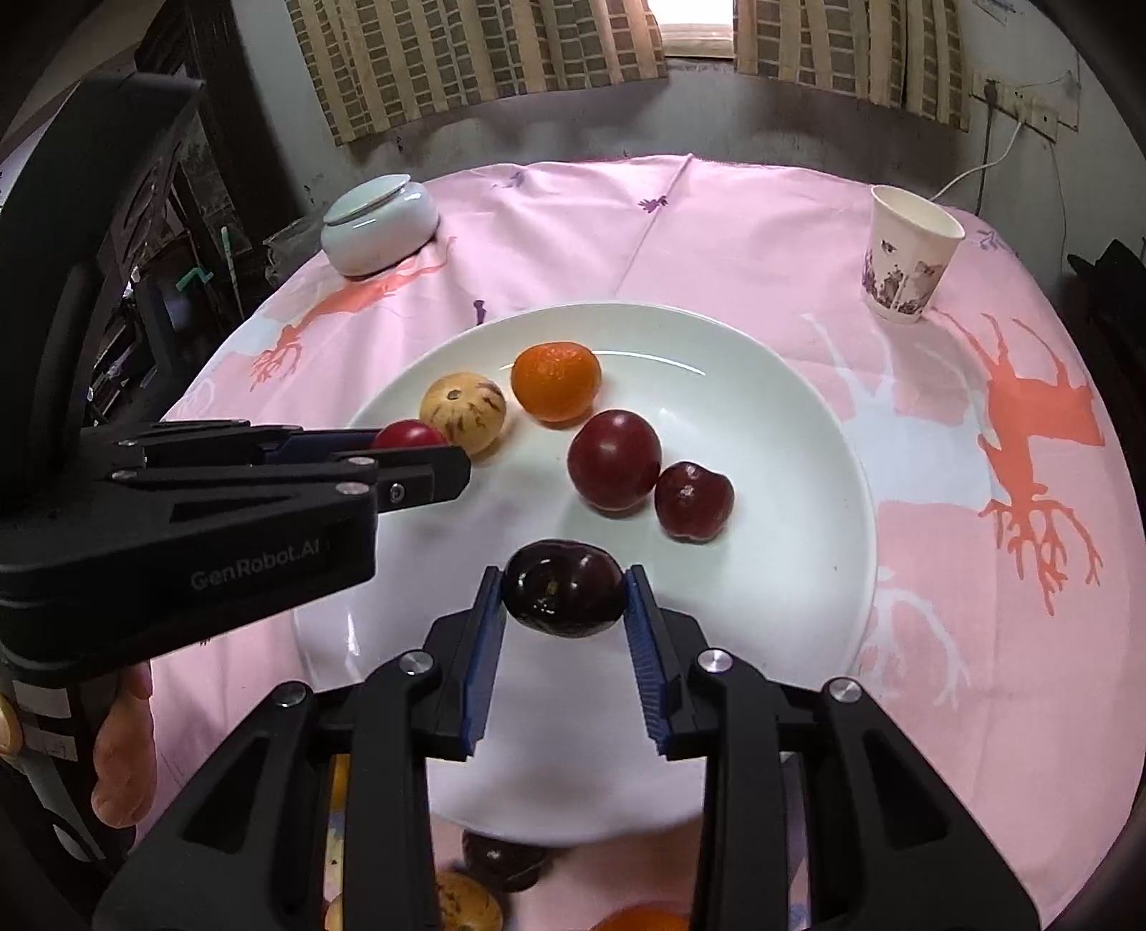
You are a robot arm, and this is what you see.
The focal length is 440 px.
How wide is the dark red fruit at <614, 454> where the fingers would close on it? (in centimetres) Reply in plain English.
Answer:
Width-wise, the dark red fruit at <614, 454> comes in at 3.9 cm.
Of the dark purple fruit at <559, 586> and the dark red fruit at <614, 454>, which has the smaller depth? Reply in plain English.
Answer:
In the comparison between the dark purple fruit at <559, 586> and the dark red fruit at <614, 454>, the closer to the camera is the dark purple fruit.
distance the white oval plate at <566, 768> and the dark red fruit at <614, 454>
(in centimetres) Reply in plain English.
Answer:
Between the white oval plate at <566, 768> and the dark red fruit at <614, 454>, the distance is 12.2 cm.
